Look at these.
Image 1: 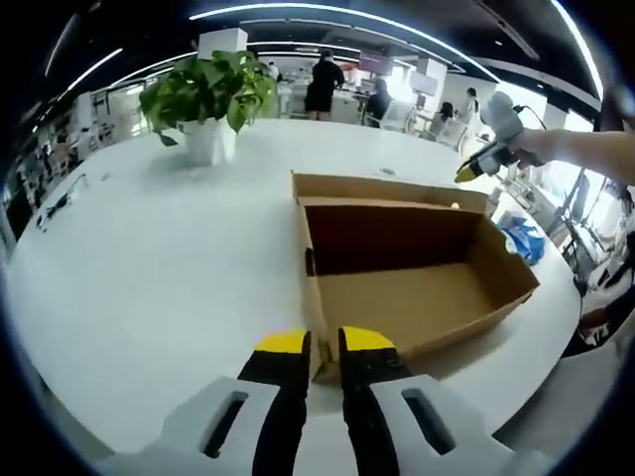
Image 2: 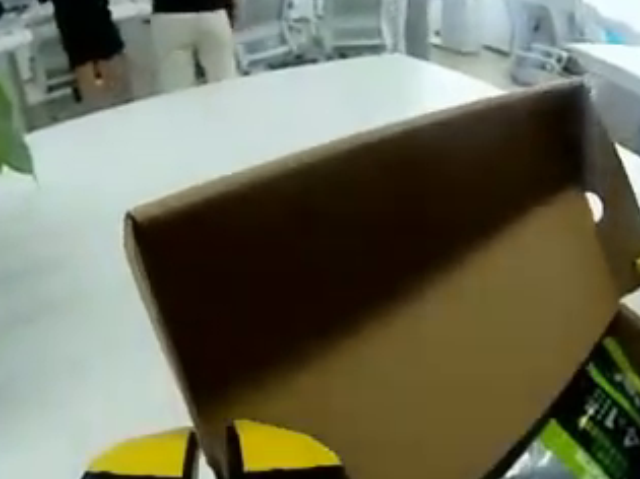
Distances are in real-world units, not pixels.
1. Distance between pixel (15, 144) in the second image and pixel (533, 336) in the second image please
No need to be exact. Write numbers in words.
four hundred forty-seven millimetres
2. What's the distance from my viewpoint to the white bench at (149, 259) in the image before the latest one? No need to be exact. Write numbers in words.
two hundred twenty-eight millimetres
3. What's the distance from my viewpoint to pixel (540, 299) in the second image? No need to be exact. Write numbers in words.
two hundred twelve millimetres
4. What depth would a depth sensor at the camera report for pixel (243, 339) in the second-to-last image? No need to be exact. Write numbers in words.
one hundred eighty-three millimetres
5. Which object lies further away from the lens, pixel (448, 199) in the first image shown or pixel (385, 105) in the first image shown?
pixel (385, 105) in the first image shown
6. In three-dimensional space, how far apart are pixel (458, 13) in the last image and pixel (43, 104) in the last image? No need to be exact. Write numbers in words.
four thousand two hundred five millimetres
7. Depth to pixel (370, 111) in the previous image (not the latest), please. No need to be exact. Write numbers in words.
two thousand four hundred thirty-three millimetres
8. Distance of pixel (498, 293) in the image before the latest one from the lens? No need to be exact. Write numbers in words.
two hundred thirty millimetres
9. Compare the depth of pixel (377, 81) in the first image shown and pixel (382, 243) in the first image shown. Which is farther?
pixel (377, 81) in the first image shown
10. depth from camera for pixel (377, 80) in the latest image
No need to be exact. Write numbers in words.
nine hundred forty-three millimetres
